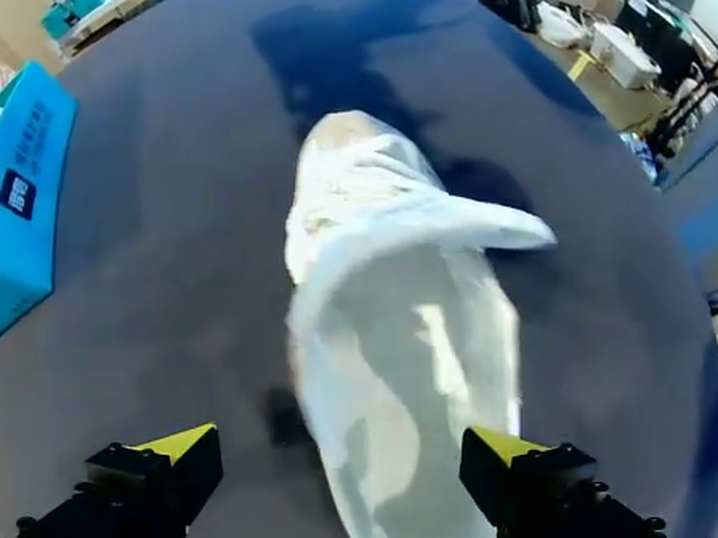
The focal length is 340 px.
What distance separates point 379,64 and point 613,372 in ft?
1.19

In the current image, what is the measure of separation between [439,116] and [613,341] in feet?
0.80

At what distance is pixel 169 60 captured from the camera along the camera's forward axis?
0.37 meters

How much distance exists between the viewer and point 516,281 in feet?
0.76

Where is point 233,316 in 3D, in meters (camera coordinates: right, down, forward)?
(-0.092, 0.034, 0.235)

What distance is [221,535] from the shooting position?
178 millimetres

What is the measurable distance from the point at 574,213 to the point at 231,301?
0.29 meters

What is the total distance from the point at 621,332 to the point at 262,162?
33.6cm

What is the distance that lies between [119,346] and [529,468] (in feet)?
0.98

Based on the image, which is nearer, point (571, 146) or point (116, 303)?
point (116, 303)

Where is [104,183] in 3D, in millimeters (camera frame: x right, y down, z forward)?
(-283, -106, 296)

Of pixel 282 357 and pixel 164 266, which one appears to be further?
pixel 164 266

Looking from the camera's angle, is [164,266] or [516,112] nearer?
[164,266]

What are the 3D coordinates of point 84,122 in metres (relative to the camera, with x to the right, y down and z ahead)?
(-0.405, -0.236, 0.349)

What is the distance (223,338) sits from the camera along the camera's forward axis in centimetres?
23.0

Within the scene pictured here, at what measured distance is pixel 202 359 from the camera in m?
0.23

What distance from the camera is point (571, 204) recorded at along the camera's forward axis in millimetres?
250

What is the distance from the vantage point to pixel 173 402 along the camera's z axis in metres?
0.21

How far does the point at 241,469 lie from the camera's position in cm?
19.7

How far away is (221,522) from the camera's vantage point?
18.2cm

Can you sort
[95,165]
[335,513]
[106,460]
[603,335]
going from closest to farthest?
[106,460] → [335,513] → [603,335] → [95,165]

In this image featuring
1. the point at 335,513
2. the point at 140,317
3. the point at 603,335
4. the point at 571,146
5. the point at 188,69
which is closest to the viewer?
the point at 335,513

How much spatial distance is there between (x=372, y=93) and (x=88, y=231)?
32.6 centimetres
